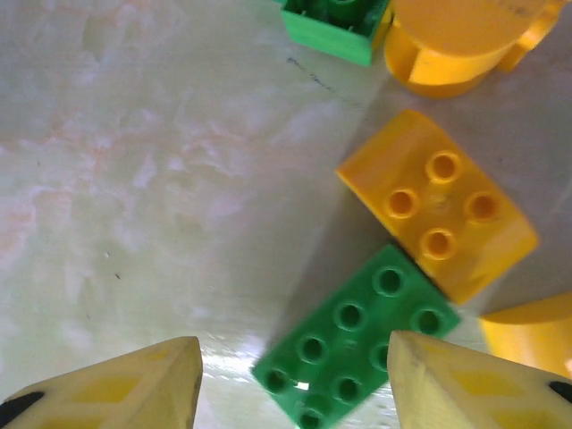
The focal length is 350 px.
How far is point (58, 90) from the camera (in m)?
0.15
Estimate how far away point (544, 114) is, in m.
0.12
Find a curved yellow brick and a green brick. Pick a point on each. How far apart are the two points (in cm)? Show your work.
Curved yellow brick: pixel (529, 334), depth ~ 10.3 cm
Green brick: pixel (326, 366), depth ~ 10.9 cm
Offset in the image plane ~ 6.1 cm
Depth offset = 10.9 - 10.3 = 0.6 cm
Total distance = sqrt(offset in the image plane**2 + depth offset**2) = sqrt(6.1**2 + 0.6**2) = 6.1 cm
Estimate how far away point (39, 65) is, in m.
0.16
